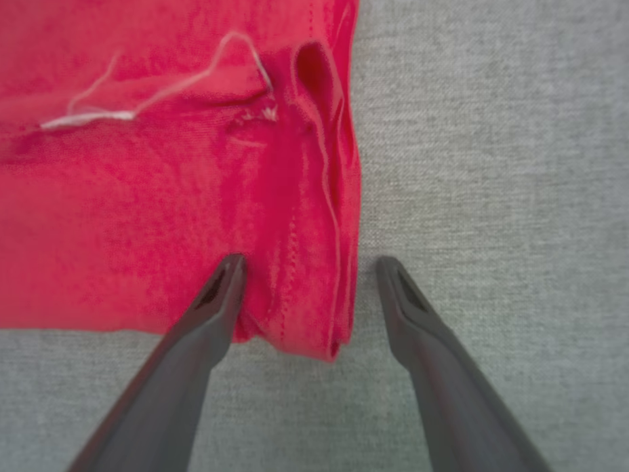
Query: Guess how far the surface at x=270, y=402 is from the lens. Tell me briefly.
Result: Along the camera's viewing axis, the surface at x=270, y=402 is 4.0 inches out.
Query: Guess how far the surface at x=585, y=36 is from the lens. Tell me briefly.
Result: Along the camera's viewing axis, the surface at x=585, y=36 is 3.5 inches out.
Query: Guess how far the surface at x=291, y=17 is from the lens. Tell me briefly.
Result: Along the camera's viewing axis, the surface at x=291, y=17 is 3.5 inches out.
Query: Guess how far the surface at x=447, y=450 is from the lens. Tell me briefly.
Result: Along the camera's viewing axis, the surface at x=447, y=450 is 2.4 inches out.
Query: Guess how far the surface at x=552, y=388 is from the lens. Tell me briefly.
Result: Along the camera's viewing axis, the surface at x=552, y=388 is 3.8 inches out.
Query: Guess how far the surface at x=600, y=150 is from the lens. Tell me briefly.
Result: Along the camera's viewing axis, the surface at x=600, y=150 is 3.6 inches out.
